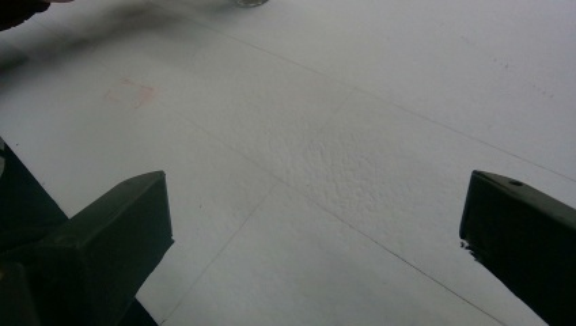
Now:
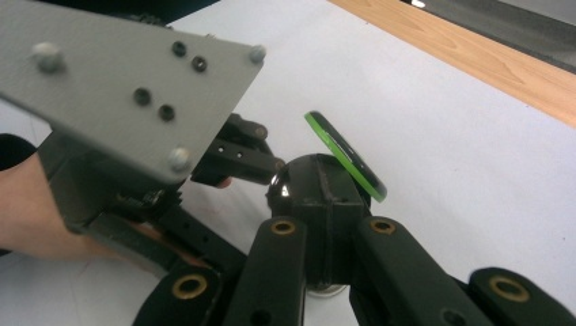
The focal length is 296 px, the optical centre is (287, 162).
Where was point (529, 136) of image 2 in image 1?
out of view
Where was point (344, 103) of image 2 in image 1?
out of view
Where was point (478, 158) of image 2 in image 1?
out of view
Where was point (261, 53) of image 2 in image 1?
out of view
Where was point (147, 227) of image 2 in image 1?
out of view
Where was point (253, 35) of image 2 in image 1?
out of view
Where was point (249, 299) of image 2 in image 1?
on the gripper
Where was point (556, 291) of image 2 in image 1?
out of view
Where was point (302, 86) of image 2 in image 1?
out of view
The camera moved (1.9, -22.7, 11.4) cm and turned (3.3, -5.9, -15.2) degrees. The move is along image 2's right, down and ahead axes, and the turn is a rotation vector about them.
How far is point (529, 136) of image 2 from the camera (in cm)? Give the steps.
Same point in image 1: out of view, so can't triangulate
Estimated depth: about 24.3 cm
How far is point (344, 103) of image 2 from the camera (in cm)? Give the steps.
Same point in image 1: out of view, so can't triangulate
Estimated depth: about 28.7 cm
